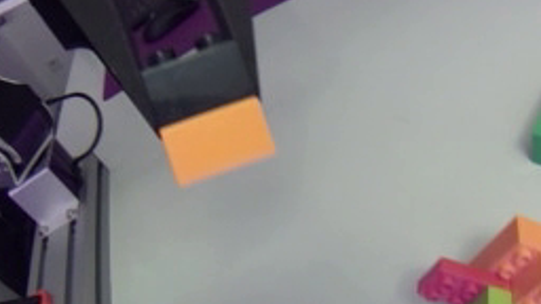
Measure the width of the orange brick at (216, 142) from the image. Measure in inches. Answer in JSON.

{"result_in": 0.7}

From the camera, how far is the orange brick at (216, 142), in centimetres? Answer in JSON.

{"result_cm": 14.3}

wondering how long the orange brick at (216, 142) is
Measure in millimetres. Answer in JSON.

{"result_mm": 32}

